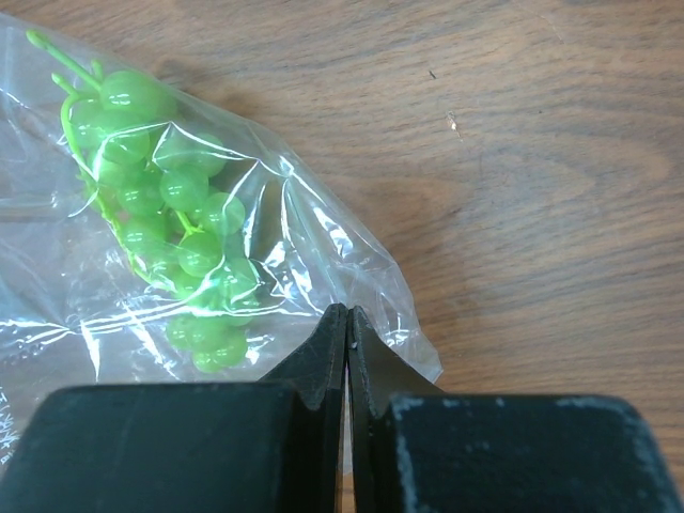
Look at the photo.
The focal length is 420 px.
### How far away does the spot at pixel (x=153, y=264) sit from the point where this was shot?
About 7.2 inches

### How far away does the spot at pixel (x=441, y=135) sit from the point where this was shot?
About 7.1 inches

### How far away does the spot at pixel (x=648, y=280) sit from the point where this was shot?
About 7.2 inches

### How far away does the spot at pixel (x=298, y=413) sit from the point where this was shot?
About 1.6 inches

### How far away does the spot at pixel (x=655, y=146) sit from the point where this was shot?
About 6.6 inches

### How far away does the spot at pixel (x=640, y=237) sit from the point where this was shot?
About 7.0 inches

